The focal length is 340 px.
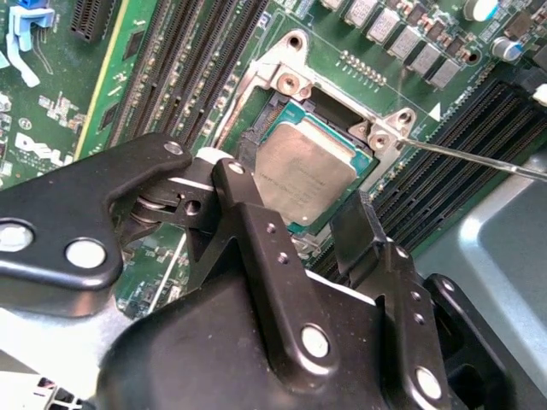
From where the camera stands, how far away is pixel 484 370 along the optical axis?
0.09m

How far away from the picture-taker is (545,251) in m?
0.14

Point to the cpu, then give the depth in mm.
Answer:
(308, 171), 145 mm

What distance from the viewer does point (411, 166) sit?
0.507 ft

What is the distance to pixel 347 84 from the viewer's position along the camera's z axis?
13.5cm

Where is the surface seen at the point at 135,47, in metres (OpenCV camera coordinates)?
(-0.047, -0.054, 0.116)

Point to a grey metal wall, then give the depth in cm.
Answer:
(496, 248), 15.6 cm

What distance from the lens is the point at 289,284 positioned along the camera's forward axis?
70mm

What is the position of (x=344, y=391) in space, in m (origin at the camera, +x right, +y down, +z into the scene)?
(0.013, 0.035, 0.063)

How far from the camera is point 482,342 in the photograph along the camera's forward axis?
9.4 cm

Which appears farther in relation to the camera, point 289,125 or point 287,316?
point 289,125

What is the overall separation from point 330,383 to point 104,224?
53 millimetres

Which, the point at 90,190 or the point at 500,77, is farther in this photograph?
the point at 500,77

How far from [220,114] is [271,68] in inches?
1.10

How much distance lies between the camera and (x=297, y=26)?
4.85 inches

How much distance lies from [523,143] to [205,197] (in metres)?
0.14

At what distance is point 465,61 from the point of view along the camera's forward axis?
12.9cm

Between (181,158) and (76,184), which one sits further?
(181,158)

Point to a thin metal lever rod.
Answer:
[479, 158]

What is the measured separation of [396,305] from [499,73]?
10.3cm
